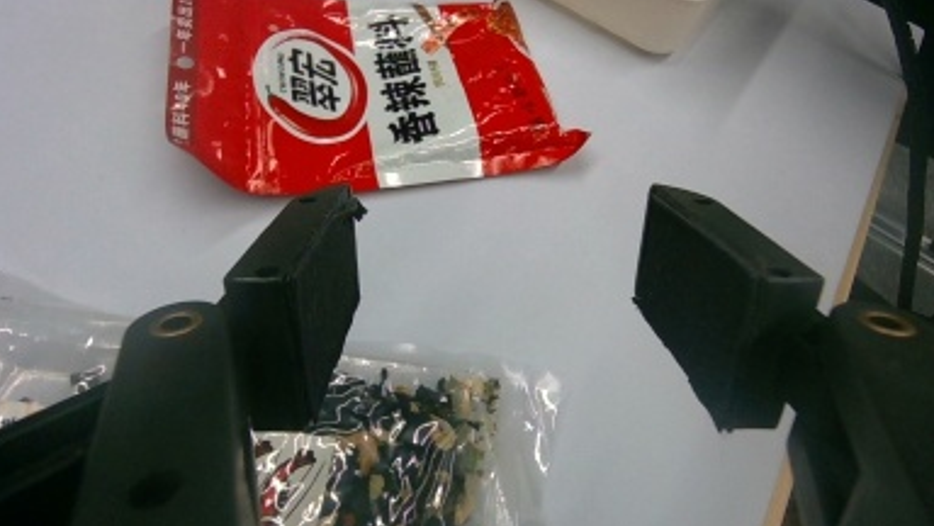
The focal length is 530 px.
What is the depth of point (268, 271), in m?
0.078
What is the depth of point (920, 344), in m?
0.067
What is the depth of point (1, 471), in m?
0.062
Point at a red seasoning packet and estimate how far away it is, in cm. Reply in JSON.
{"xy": [329, 91], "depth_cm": 30.5}
